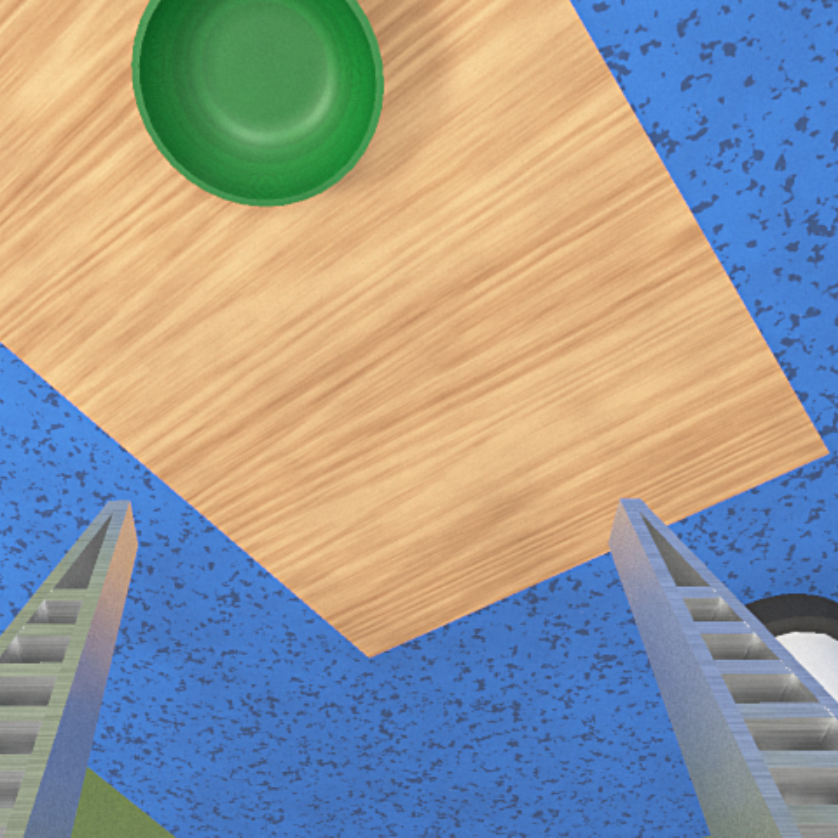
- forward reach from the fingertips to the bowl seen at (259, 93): 22.7 cm
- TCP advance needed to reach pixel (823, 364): 22.1 cm
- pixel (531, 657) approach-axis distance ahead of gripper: 23.6 cm
